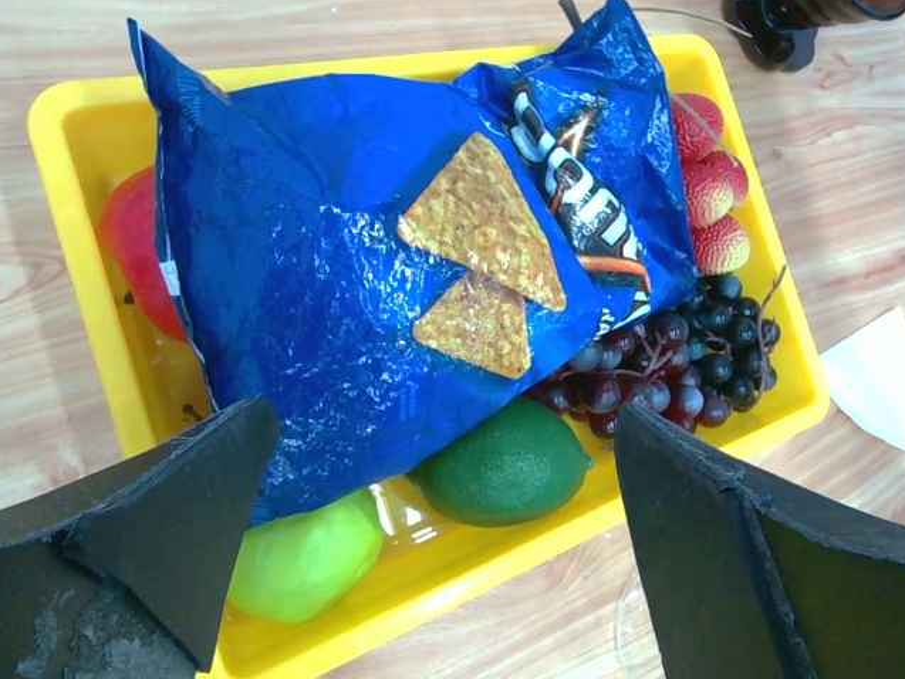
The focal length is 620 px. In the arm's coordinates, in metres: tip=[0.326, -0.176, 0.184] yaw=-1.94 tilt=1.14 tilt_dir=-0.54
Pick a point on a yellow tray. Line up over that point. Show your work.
Yellow tray: at (446, 558)
Going straight down, the gripper lands at: (361, 434)
Error right in the image ~ 0.058 m
Error up in the image ~ -0.051 m
Image right, in the arm's axes = (cos(yaw), sin(yaw)) = (cos(-1.94), sin(-1.94)) = (-0.361, -0.933)
Image up, in the arm's axes = (-sin(yaw), cos(yaw)) = (0.933, -0.361)
Move = error right * image right + error up * image up = 0.058 * (-0.361, -0.933) + (-0.051) * (0.933, -0.361) = (-0.069, -0.036) m
New position = tip + move = (0.326, -0.176) + (-0.069, -0.036) = (0.257, -0.212) m
Distance to move = sqrt((-0.069)**2 + (-0.036)**2) = 0.078 m
Lined up before the move (within 0.02 m)? 0.078 >= 0.02, so no
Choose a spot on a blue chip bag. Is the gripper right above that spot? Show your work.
Blue chip bag: at (421, 230)
Going straight down, the gripper lands at: (361, 434)
Error right in the image ~ 0.010 m
Error up in the image ~ 0.067 m
Image right, in the arm's axes = (cos(yaw), sin(yaw)) = (cos(-1.94), sin(-1.94)) = (-0.361, -0.933)
Image up, in the arm's axes = (-sin(yaw), cos(yaw)) = (0.933, -0.361)
Move = error right * image right + error up * image up = 0.010 * (-0.361, -0.933) + 0.067 * (0.933, -0.361) = (0.059, -0.034) m
New position = tip + move = (0.326, -0.176) + (0.059, -0.034) = (0.385, -0.210) m
Distance to move = sqrt(0.059**2 + (-0.034)**2) = 0.068 m
Lined up (within 0.02 m)? 0.068 >= 0.02, so no
